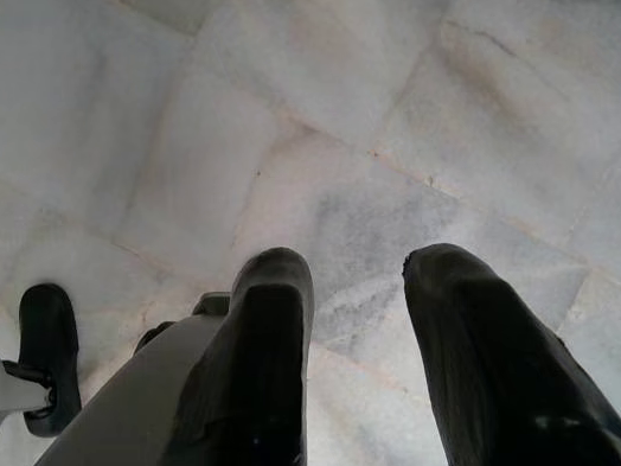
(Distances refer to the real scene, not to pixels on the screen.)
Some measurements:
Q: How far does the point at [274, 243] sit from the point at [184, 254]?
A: 12.4 centimeters
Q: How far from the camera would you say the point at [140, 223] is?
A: 65.2 centimeters
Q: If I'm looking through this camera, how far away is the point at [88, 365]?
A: 65.6 centimeters
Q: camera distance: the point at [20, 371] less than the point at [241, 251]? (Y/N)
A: Y
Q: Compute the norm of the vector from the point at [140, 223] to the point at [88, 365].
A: 21.0 centimeters
